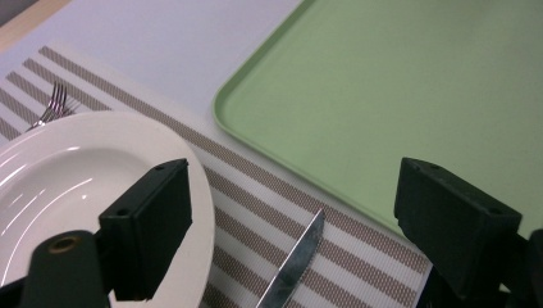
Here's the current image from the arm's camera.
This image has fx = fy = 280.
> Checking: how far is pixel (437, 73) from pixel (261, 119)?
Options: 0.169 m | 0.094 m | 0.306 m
0.169 m
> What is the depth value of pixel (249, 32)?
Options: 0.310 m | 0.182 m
0.310 m
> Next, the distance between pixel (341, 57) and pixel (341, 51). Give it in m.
0.007 m
